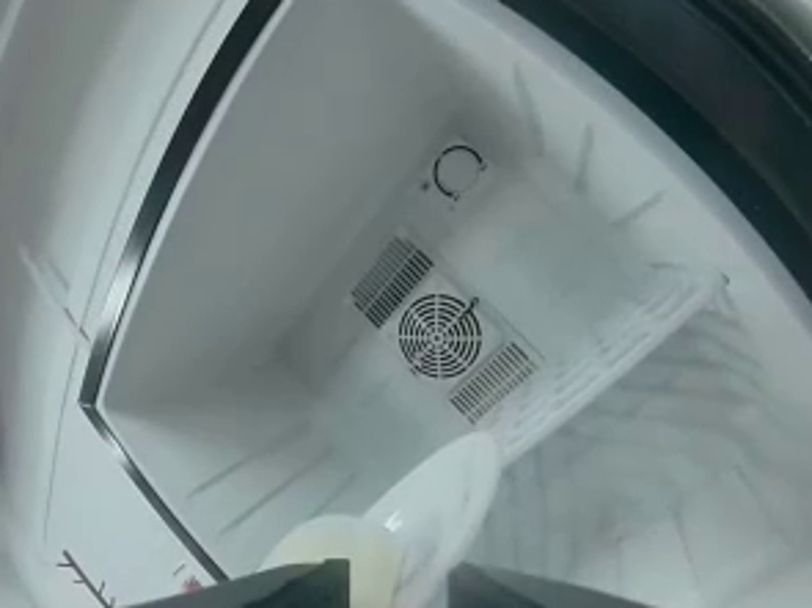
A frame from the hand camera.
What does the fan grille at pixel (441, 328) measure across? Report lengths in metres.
about 0.078 meters
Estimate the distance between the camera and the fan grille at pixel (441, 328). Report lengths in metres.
about 0.391 meters
